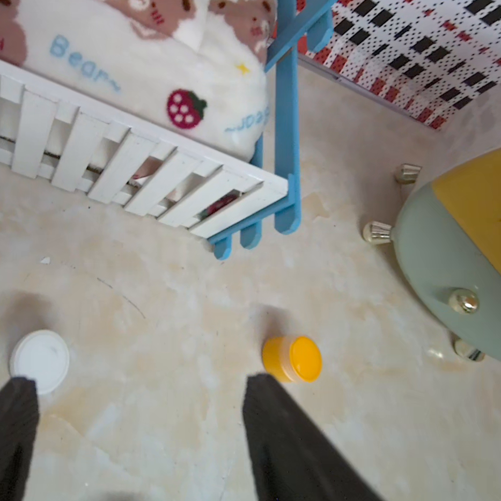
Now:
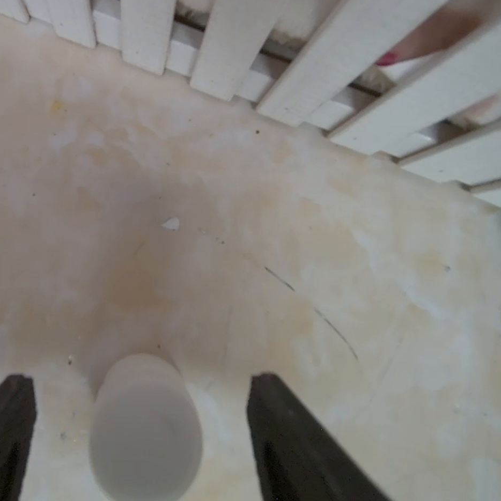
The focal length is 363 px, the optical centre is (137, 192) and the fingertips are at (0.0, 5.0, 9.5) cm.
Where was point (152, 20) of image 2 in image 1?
[32, 155]
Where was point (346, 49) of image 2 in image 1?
[120, 172]
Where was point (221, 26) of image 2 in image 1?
[66, 160]
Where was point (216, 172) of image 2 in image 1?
[69, 230]
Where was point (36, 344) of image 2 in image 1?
out of view
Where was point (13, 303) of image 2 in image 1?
out of view
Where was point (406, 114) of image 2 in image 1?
[150, 197]
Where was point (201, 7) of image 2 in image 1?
[56, 152]
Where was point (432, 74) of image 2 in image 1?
[151, 182]
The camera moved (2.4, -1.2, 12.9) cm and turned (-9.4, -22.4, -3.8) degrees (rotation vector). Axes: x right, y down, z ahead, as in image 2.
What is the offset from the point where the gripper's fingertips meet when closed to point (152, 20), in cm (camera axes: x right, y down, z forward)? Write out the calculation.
In image 1: (32, 155)
Lens distortion: small, but non-square pixels can throw off triangulation
Depth by eye ≈ 12.7 cm
Right of the camera ≈ 0.5 cm
Down from the camera ≈ -5.6 cm
Offset = (right, down, depth) - fingertips = (0.5, -5.6, 12.7) - (0.0, 5.0, 9.5) = (0.5, -10.6, 3.2) cm
Would closing now pinch that exact spot? no
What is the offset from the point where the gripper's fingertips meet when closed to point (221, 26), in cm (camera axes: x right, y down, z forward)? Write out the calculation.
In image 1: (66, 160)
Lens distortion: small, but non-square pixels can throw off triangulation
Depth by eye ≈ 11.7 cm
Right of the camera ≈ 2.7 cm
Down from the camera ≈ -5.0 cm
Offset = (right, down, depth) - fingertips = (2.7, -5.0, 11.7) - (0.0, 5.0, 9.5) = (2.7, -10.0, 2.2) cm
Would closing now pinch that exact spot? no
